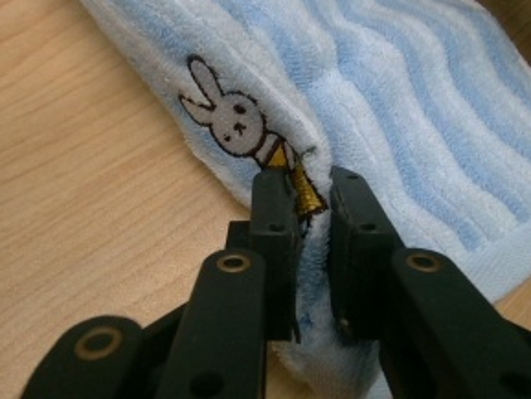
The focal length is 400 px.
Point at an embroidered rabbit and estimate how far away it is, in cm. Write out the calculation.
Location: (228, 114)
Edge pixels: (195, 81), (322, 208)
Size in pixels = √((322 - 195)² + (208 - 81)²) = 180 px
True size ≈ 4.4 cm
Depth = focal length · true size / size in pixels = 400 · 4.4 / 180 = 9.8 cm
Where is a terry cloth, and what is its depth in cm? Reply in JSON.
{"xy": [320, 63], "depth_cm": 13.2}
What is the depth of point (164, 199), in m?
0.116
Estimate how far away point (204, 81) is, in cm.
9.8
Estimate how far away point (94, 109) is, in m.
0.125
